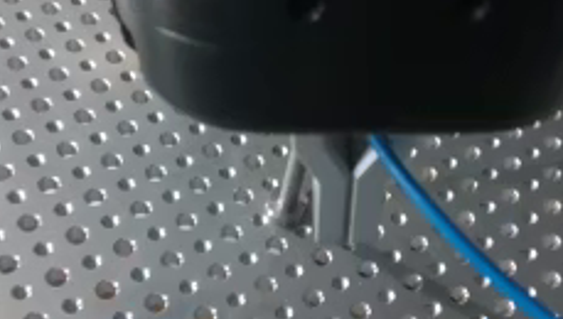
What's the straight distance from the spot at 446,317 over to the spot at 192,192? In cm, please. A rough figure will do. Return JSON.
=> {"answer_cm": 12}
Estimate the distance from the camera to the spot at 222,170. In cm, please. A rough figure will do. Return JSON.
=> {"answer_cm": 34}
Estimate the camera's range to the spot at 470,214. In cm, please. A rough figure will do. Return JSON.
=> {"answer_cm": 34}
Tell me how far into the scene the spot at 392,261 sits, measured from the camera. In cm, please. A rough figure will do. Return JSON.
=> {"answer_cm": 32}
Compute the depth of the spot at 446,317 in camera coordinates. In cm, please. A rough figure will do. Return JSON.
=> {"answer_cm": 31}
